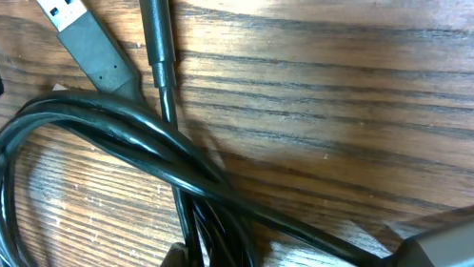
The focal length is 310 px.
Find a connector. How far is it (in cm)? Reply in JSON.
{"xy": [88, 42], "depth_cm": 9.6}
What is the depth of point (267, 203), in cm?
9.8
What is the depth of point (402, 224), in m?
0.08
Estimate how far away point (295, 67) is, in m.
0.08
